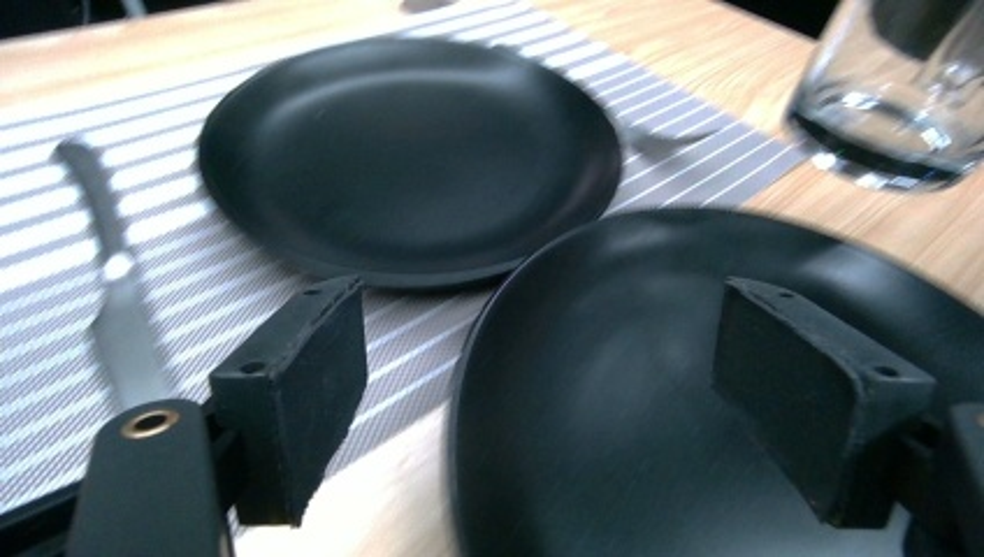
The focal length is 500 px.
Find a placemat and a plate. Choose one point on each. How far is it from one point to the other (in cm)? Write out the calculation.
Placemat: at (216, 284), depth ≈ 21.8 cm
Plate: at (407, 156), depth ≈ 27.3 cm
Difference across the image ≈ 10.1 cm
Depth difference = 27.3 - 21.8 = 5.5 cm
Straight-line distance = √(difference across the image² + depth difference²) = √(10.1² + 5.5²) = 11.5 cm
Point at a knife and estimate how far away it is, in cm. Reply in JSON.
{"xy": [121, 326], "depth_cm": 19.5}
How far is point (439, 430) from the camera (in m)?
0.182
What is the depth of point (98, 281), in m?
0.214
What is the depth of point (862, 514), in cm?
6.4
